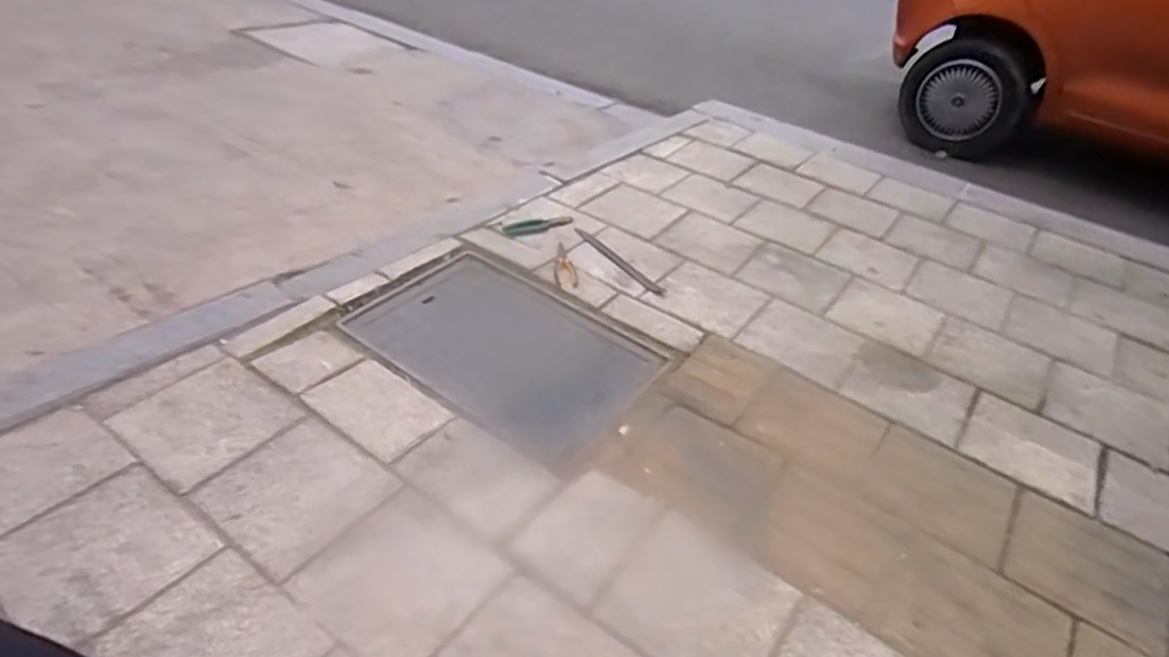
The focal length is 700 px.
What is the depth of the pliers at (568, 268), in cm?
172.5
